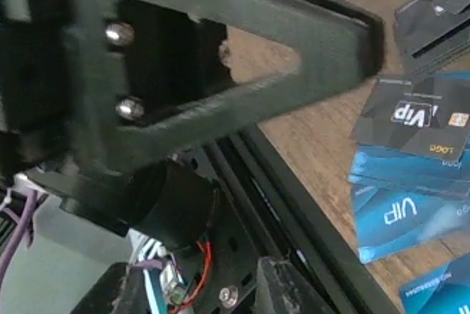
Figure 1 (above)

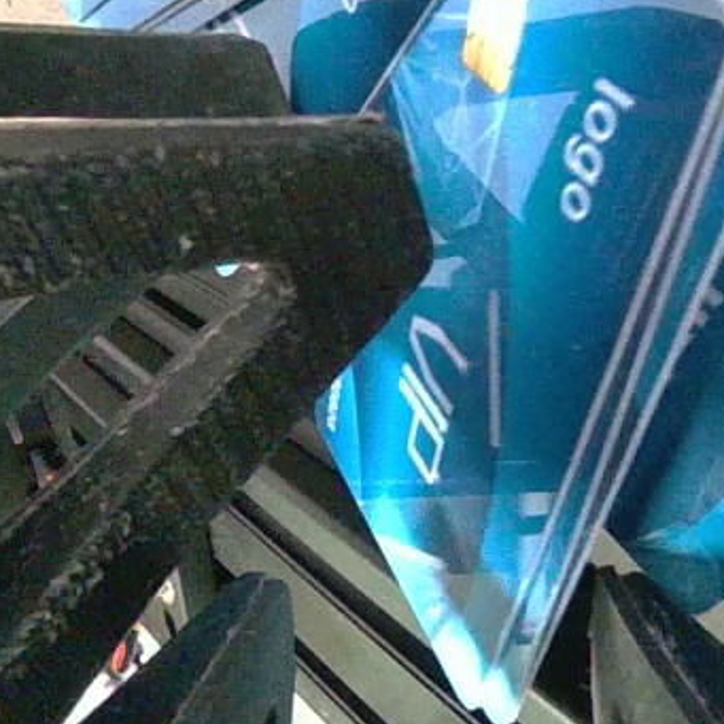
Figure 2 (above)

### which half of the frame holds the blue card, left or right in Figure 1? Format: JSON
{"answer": "right"}

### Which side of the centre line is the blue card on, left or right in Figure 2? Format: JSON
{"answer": "right"}

